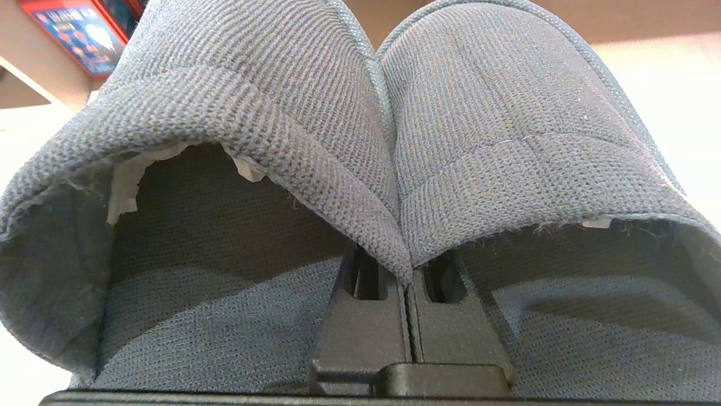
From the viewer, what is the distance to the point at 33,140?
0.77 m

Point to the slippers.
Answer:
(388, 141)

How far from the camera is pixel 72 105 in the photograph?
0.75 meters
